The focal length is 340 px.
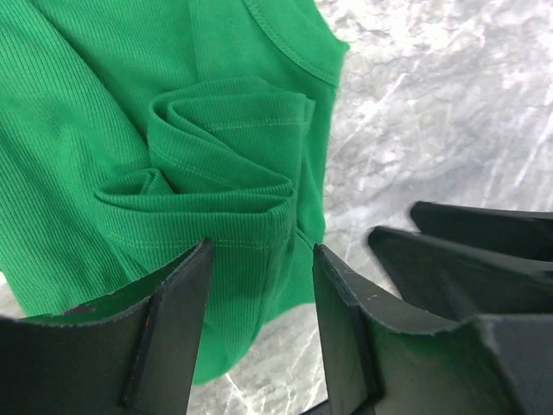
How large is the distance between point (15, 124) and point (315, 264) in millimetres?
141

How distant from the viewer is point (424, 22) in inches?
9.26

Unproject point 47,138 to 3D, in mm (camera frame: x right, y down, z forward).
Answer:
(-102, -32, 151)

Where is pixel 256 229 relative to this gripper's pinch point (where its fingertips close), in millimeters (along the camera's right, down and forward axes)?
(-3, -8, 9)

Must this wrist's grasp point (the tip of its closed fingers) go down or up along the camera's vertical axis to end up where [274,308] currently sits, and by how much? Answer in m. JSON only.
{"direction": "down", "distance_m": 0.044}

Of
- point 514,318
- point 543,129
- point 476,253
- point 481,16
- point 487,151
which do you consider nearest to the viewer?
point 514,318

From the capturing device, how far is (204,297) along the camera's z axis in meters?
0.131

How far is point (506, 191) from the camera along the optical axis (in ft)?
1.104

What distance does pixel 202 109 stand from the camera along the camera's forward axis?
6.47 inches

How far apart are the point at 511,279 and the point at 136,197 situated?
0.156m

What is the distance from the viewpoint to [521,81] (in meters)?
0.299

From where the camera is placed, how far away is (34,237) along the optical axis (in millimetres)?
151

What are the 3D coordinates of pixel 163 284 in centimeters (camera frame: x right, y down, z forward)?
(-3.1, 2.1, 9.4)

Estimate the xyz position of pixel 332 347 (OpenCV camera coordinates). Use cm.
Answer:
(1.6, 3.9, 9.5)

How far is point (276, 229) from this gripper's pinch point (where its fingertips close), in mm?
19

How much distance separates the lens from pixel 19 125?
5.70 inches

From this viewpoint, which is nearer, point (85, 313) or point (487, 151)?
point (85, 313)

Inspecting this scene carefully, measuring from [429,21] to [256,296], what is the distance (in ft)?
0.731

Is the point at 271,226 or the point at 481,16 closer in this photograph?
the point at 271,226

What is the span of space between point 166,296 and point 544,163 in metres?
0.416

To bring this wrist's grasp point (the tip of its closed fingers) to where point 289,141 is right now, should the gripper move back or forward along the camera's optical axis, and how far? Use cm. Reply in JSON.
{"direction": "forward", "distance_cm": 3.5}

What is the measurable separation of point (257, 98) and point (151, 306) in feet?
0.412

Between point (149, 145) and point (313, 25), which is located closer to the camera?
point (149, 145)

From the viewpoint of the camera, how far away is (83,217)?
0.557ft

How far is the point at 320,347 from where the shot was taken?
0.925 ft

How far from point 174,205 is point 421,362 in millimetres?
124

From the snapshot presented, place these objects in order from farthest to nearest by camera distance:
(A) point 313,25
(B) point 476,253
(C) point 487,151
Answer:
(C) point 487,151 > (A) point 313,25 > (B) point 476,253
